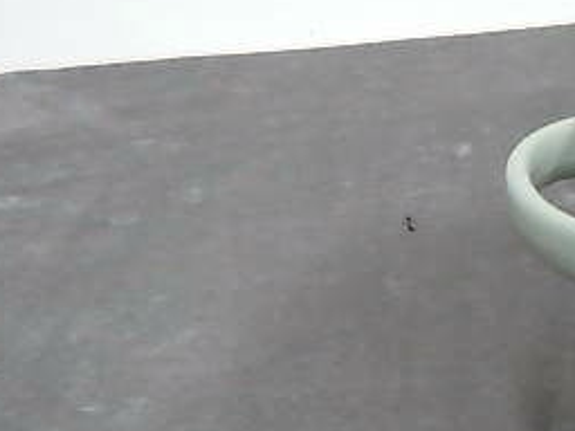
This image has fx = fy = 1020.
camera distance the bare desk located at 131,369 minus the spot at 349,423: 0.05 metres.
the spot at 252,299 depth value: 0.44 metres.
the spot at 349,423 to the spot at 194,144 dist: 0.31 metres.
farther of the spot at 230,5 and the spot at 324,162: The spot at 230,5.
the spot at 564,369 vs the spot at 93,164 closest: The spot at 564,369.
distance camera to the spot at 194,144: 0.63 metres.
